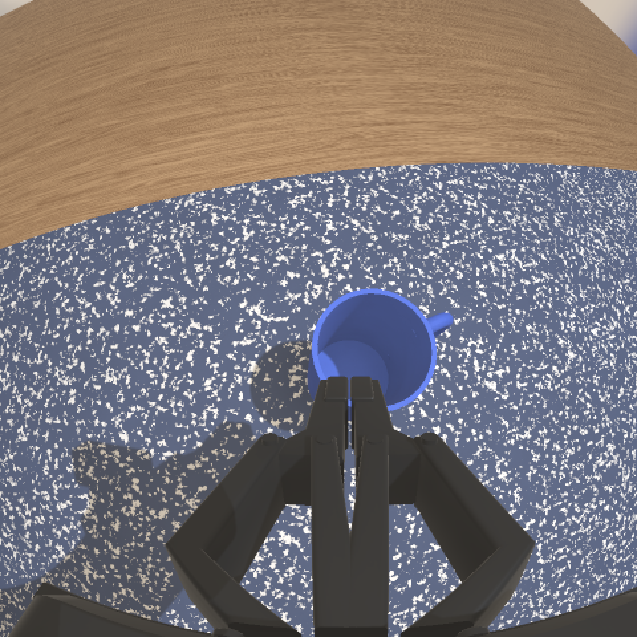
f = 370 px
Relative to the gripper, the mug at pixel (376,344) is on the right.
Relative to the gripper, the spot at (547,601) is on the right.
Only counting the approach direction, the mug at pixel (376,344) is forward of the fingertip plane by 6.1 inches.
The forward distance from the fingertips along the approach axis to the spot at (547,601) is 2.0 inches.
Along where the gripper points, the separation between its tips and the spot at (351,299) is 3.1 inches.
